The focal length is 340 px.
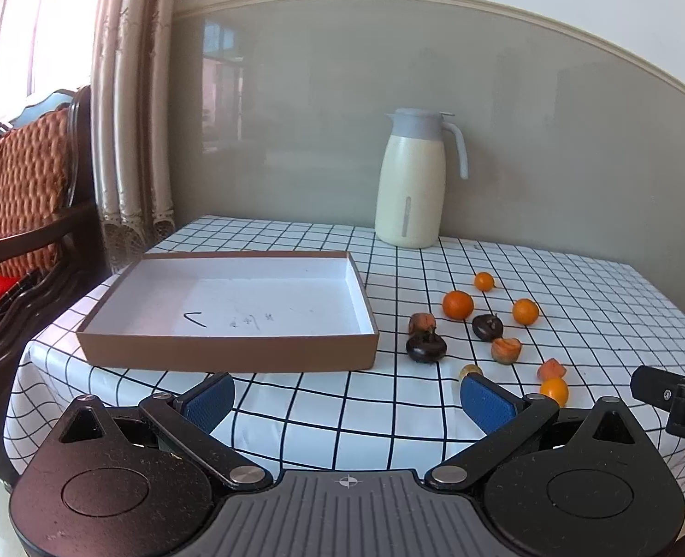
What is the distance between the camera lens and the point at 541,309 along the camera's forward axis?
1.572 ft

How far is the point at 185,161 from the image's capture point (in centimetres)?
76.9

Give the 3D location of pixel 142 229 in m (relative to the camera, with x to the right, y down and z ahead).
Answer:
(-0.486, -0.122, 0.732)

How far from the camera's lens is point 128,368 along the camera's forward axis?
0.312 metres

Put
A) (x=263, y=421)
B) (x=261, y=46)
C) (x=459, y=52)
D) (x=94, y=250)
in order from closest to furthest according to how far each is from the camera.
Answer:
(x=263, y=421) < (x=459, y=52) < (x=261, y=46) < (x=94, y=250)

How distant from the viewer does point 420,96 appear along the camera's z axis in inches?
25.48

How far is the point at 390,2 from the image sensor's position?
564mm

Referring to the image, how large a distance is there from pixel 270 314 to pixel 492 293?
345mm

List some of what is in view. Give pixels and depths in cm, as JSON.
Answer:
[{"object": "box", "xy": [229, 306], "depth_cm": 43.7}]

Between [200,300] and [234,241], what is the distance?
0.769ft

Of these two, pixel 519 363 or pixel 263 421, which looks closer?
pixel 263 421

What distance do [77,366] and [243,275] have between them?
0.909 feet

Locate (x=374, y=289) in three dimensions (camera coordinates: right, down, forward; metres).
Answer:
(0.047, 0.016, 0.512)

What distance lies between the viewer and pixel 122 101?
1.912 feet

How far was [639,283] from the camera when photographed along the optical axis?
59.2 centimetres

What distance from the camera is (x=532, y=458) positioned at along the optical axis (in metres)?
0.058

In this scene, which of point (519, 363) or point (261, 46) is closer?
point (519, 363)

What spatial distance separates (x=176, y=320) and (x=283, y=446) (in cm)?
22.7
